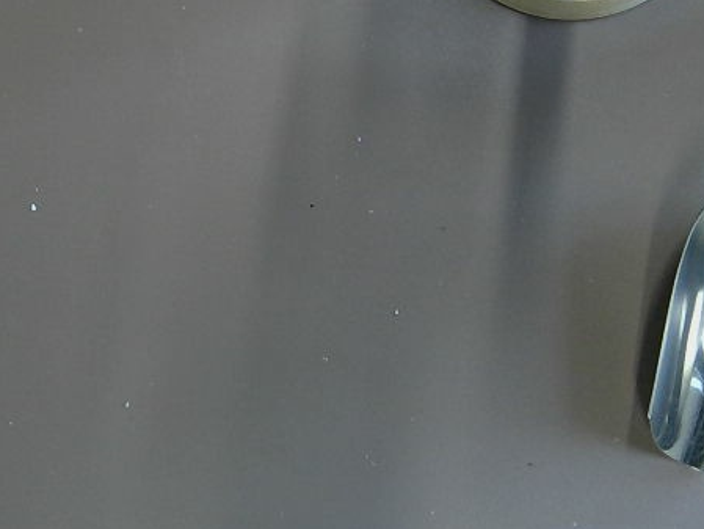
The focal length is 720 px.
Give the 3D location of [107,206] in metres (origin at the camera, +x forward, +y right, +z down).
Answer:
(0.384, -0.130, -0.031)

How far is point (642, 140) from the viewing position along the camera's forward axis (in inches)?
14.64

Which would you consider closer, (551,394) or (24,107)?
(551,394)

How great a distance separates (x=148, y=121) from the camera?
388 mm

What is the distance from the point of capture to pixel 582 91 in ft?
1.237

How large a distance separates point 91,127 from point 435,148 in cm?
18.5

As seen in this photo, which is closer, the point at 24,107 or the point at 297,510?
the point at 297,510

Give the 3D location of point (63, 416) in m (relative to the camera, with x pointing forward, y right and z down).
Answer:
(0.371, -0.146, 0.077)

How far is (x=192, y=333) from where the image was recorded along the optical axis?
1.222 ft

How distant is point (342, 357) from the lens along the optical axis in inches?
14.43

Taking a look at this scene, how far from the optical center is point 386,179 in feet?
1.237

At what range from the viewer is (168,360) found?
0.371 metres

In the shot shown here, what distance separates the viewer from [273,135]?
1.258 feet

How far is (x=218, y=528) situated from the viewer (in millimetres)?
359

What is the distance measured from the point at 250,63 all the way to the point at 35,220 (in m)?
0.142

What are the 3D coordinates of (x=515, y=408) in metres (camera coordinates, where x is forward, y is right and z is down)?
(0.358, 0.080, 0.070)

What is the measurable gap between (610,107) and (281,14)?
18.3 centimetres

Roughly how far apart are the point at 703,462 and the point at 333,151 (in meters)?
0.232

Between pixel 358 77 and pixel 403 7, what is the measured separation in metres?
0.047

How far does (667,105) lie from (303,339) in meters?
0.223
